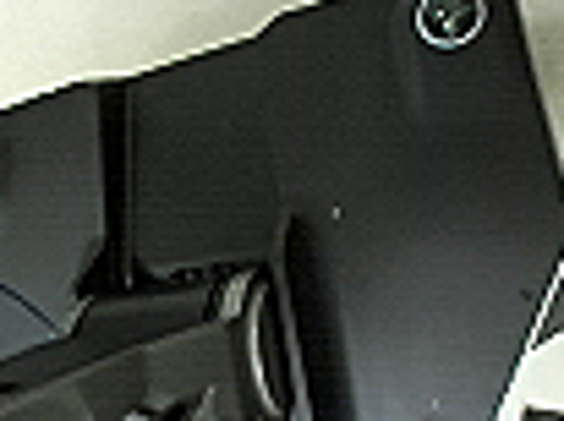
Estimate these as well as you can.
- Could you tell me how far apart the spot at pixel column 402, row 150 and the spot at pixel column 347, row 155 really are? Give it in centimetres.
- around 4.6 centimetres
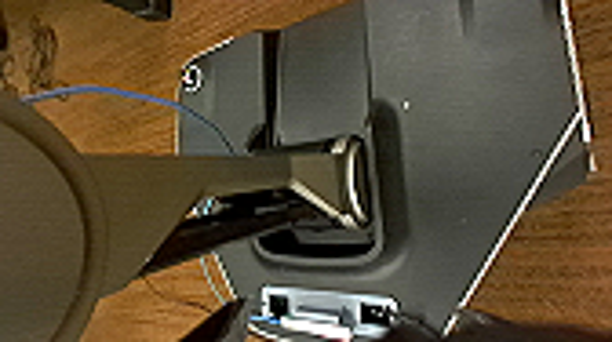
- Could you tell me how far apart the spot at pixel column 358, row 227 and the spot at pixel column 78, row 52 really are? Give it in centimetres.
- around 137.9 centimetres
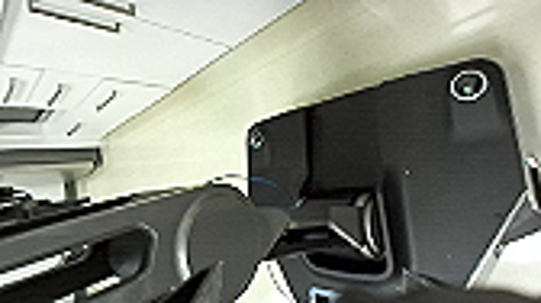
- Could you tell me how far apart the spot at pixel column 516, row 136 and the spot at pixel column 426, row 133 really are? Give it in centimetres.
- around 13.3 centimetres
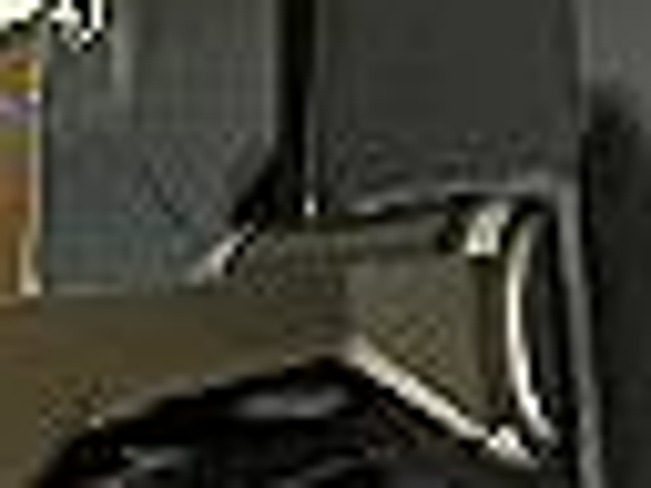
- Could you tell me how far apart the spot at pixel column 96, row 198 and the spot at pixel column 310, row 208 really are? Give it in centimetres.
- around 16.8 centimetres
